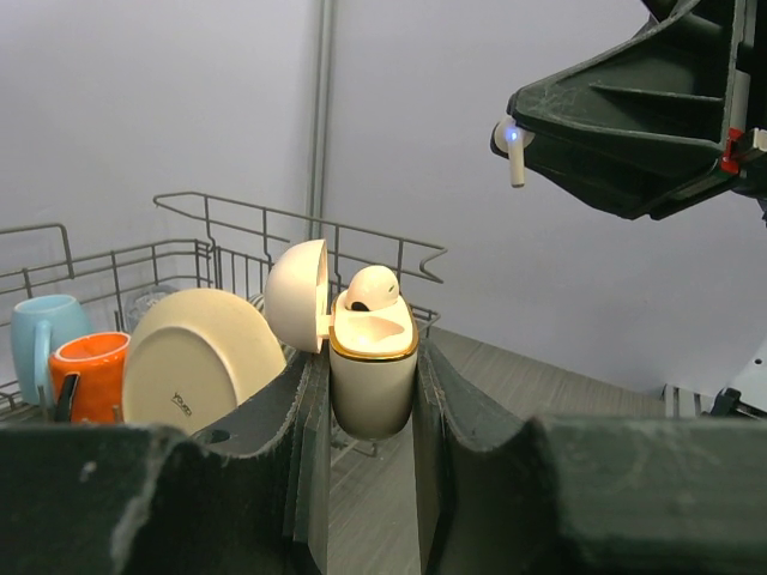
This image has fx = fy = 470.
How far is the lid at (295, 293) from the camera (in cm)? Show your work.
Actual size ≈ 2.6 cm
Opposite edges: (294, 245), (297, 348)
Size in pixels = √((297 - 294)² + (348 - 245)²) = 103 px
Depth = focal length × actual size / size in pixels = 470 × 2.6 / 103 = 11.9 cm
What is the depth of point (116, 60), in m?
0.594
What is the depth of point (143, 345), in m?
0.393
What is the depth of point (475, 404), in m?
0.091
